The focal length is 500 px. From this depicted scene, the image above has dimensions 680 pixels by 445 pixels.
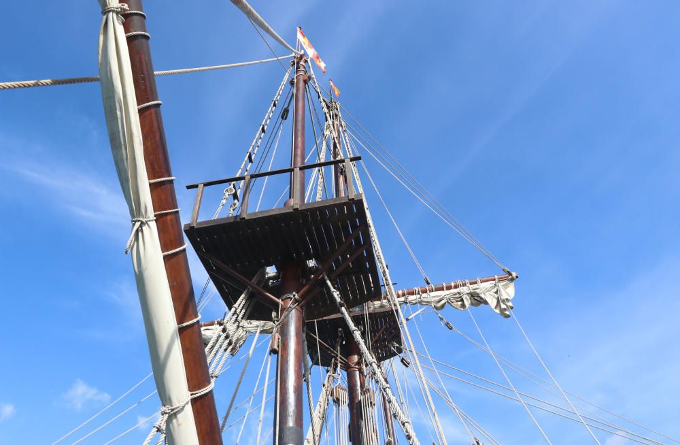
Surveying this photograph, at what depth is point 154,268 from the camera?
440cm

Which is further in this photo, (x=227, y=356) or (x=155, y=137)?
(x=227, y=356)

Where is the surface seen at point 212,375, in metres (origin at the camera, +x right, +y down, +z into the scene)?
(-1.84, 2.22, 7.19)

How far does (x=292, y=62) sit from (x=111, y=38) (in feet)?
37.2

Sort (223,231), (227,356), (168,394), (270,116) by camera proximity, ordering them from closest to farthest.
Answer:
(168,394) → (227,356) → (223,231) → (270,116)

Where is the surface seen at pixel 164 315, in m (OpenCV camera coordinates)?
(-1.53, 0.81, 4.36)

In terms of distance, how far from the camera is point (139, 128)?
4477mm

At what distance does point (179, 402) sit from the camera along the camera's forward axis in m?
4.35

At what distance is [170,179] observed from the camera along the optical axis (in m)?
4.82

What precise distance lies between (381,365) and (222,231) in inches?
439

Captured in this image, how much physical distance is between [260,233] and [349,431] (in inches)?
390

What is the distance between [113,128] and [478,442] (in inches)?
470

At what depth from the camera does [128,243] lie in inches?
172

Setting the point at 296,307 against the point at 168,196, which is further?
the point at 296,307

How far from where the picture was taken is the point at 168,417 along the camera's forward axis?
170 inches

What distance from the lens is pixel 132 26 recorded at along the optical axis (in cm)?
492

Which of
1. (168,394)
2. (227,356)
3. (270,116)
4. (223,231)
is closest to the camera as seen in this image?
(168,394)

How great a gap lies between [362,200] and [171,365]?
14.1 ft

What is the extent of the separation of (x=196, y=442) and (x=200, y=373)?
0.60m

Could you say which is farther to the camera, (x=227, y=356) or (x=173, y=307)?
(x=227, y=356)

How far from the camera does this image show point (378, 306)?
49.4 ft

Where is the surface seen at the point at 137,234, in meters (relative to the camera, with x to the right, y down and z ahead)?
(-1.83, 0.11, 4.49)

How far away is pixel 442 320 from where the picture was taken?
17094mm
